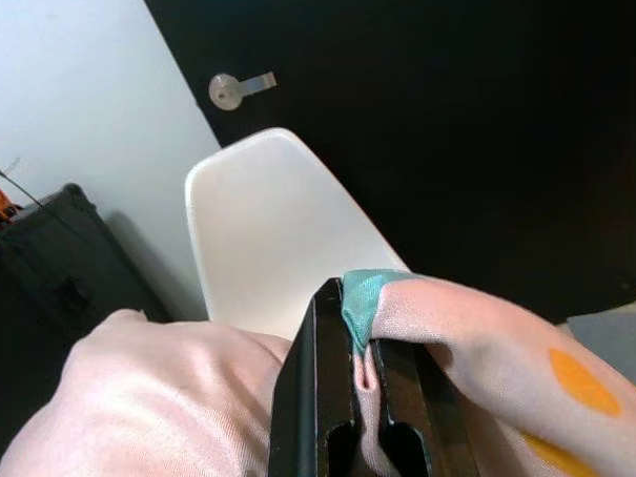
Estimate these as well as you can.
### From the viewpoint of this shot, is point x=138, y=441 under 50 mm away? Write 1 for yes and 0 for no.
0

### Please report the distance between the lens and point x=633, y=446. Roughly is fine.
about 70 mm

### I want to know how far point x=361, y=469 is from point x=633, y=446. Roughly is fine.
about 45 mm

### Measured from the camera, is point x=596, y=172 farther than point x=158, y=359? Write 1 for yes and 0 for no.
1

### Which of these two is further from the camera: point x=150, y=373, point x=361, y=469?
point x=150, y=373

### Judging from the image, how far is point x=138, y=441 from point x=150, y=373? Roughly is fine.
about 23 mm

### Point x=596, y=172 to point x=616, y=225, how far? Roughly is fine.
about 142 mm

